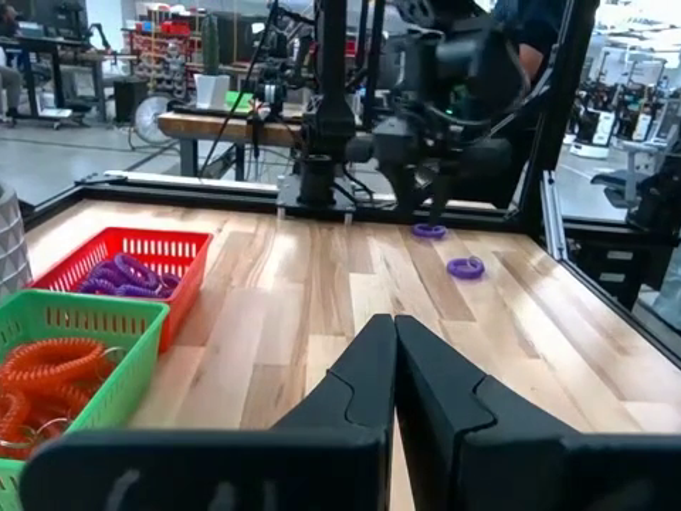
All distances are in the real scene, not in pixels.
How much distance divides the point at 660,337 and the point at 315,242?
435mm

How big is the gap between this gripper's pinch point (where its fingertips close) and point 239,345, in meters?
0.322

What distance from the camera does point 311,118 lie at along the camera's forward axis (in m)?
0.694

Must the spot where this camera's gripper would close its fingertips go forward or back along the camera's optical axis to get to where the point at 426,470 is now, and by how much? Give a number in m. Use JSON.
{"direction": "back", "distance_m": 0.034}

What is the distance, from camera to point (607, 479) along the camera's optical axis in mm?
35

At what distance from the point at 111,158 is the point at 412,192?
11.430 ft

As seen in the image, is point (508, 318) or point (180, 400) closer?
point (180, 400)

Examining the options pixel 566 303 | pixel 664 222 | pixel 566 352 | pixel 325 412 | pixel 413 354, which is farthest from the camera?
pixel 664 222

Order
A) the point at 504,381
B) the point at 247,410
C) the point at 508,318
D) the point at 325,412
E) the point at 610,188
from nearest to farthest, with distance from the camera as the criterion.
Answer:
1. the point at 325,412
2. the point at 247,410
3. the point at 504,381
4. the point at 508,318
5. the point at 610,188

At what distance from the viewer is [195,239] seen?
1.595 feet

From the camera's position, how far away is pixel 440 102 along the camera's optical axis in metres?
0.481

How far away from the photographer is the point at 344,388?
6.9cm

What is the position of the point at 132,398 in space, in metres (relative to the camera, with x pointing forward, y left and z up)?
(0.314, 0.140, -0.097)

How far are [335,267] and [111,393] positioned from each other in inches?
13.40

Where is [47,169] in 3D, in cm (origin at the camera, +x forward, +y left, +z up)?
(305.7, 191.0, 56.0)

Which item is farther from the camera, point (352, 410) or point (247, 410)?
point (247, 410)

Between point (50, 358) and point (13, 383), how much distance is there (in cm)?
3.3

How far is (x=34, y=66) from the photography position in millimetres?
4011

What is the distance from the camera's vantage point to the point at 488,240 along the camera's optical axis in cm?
72.9

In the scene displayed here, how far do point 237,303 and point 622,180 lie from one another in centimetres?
392.4

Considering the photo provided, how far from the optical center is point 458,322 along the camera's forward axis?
0.482 meters

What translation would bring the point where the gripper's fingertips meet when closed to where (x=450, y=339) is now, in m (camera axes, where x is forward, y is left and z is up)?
(0.339, -0.094, -0.063)

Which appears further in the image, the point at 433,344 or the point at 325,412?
the point at 433,344

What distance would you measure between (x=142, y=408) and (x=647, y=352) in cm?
47.4

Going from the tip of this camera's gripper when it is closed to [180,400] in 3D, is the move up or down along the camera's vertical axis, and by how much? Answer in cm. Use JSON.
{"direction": "down", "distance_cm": 8.6}

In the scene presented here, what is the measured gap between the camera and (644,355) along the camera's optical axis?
0.449 meters

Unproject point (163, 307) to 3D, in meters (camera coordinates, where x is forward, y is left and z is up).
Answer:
(0.344, 0.130, -0.038)
